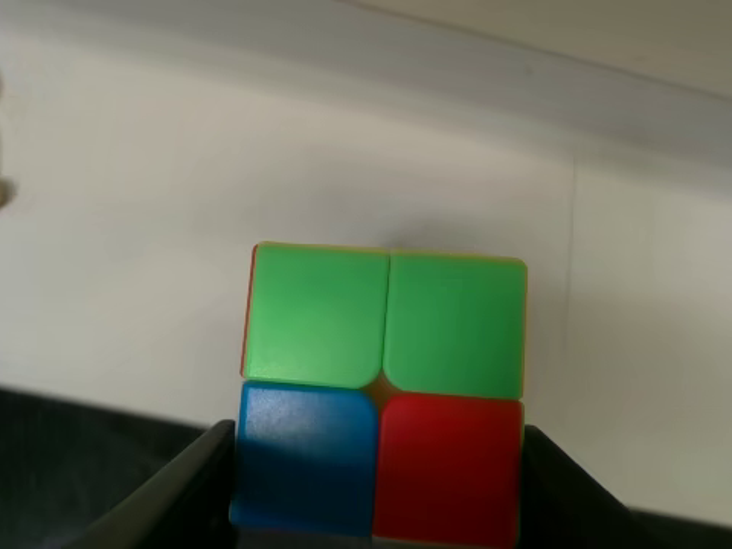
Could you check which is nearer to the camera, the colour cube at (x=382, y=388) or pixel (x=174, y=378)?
The colour cube at (x=382, y=388).

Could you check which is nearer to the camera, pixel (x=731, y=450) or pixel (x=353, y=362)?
Pixel (x=353, y=362).

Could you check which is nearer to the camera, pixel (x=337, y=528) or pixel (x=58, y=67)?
Pixel (x=337, y=528).

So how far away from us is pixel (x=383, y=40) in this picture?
238 mm.

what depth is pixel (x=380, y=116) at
223 mm.

